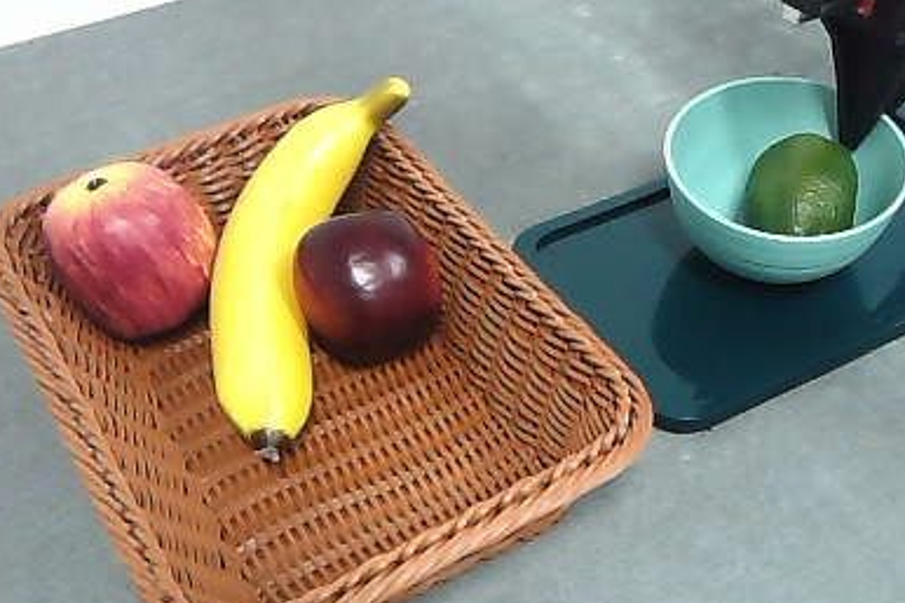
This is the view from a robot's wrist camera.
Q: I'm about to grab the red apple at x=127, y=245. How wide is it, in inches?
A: Roughly 2.8 inches.
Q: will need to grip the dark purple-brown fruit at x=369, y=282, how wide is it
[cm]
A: I'd say 5.9 centimeters.
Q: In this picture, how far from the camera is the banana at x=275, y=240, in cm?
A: The depth is 48.9 centimeters.
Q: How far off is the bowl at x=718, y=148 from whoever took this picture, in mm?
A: The camera is 555 millimeters from the bowl at x=718, y=148.
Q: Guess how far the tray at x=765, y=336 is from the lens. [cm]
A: Maybe 52.1 centimeters.
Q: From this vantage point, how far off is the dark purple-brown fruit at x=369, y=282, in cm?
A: 45.9 centimeters or so.
